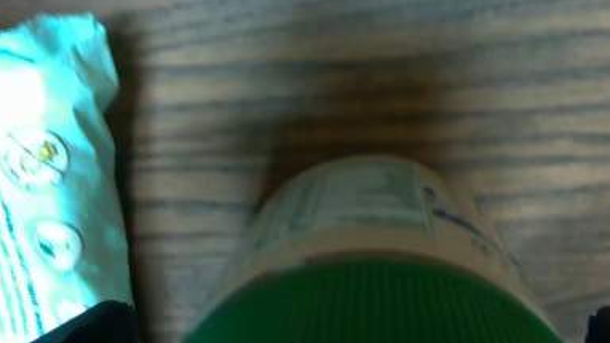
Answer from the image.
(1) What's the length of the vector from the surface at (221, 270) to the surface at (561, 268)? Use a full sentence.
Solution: The distance separating the surface at (221, 270) and the surface at (561, 268) is roughly 0.090 m.
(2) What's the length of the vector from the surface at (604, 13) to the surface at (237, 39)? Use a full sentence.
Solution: The distance separating the surface at (604, 13) and the surface at (237, 39) is roughly 0.088 m.
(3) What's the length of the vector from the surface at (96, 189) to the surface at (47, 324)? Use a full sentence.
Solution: The distance separating the surface at (96, 189) and the surface at (47, 324) is roughly 0.035 m.
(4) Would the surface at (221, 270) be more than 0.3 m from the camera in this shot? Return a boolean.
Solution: False
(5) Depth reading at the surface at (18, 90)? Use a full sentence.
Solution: The z-distance from the camera to the surface at (18, 90) is 0.103 m.
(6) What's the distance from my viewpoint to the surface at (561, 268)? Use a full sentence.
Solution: The depth of the surface at (561, 268) is 0.131 m.
